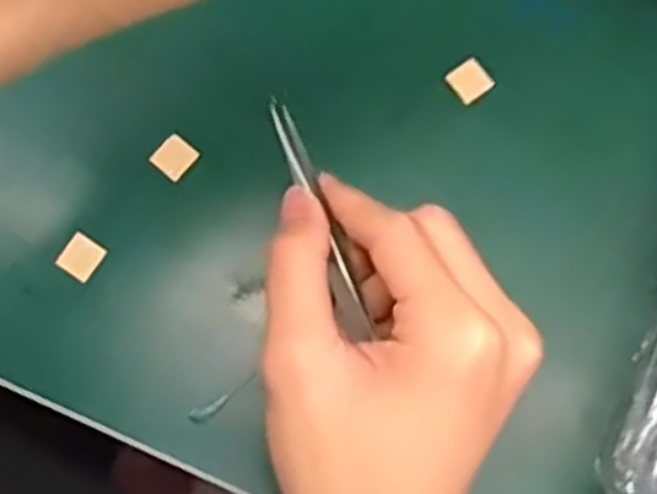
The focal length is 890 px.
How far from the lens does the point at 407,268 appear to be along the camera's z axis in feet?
0.925

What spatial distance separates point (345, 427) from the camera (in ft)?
0.929

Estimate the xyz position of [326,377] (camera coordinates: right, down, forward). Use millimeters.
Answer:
(-1, 41, 284)

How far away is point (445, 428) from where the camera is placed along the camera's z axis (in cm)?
27.3

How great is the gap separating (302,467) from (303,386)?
0.027 metres

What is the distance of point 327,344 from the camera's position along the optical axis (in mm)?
286

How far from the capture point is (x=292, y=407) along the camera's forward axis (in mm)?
288

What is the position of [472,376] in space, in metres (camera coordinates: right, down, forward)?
(0.043, 0.039, 0.270)

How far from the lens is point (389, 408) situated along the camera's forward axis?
27.7cm

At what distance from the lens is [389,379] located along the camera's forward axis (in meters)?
0.279

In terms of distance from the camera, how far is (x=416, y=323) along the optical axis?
0.278 meters

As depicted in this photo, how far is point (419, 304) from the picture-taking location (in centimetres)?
27.8

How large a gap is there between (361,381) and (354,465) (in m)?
0.026

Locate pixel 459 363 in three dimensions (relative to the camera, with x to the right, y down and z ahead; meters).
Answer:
(0.039, 0.034, 0.269)
